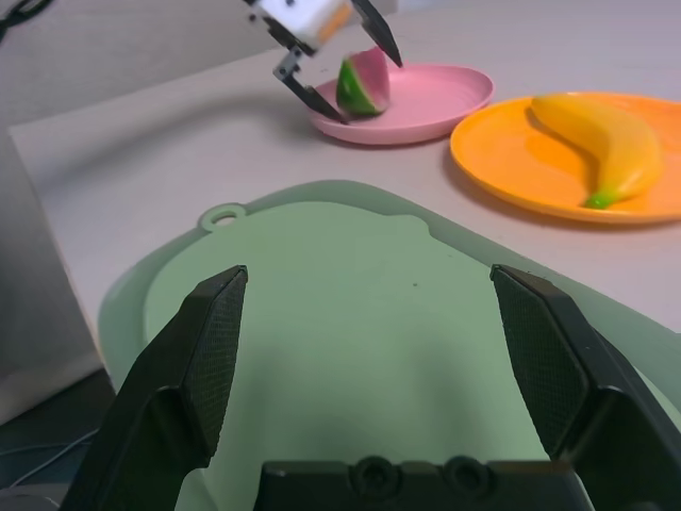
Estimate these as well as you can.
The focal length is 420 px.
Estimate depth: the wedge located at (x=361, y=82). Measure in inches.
The wedge located at (x=361, y=82) sits about 15.9 inches away.
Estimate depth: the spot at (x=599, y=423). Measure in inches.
The spot at (x=599, y=423) sits about 3.1 inches away.
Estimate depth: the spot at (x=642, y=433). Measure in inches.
The spot at (x=642, y=433) sits about 2.8 inches away.
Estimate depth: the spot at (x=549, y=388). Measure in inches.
The spot at (x=549, y=388) sits about 3.6 inches away.
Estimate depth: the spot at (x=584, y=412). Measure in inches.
The spot at (x=584, y=412) sits about 3.1 inches away.
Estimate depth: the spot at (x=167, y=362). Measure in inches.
The spot at (x=167, y=362) sits about 3.3 inches away.
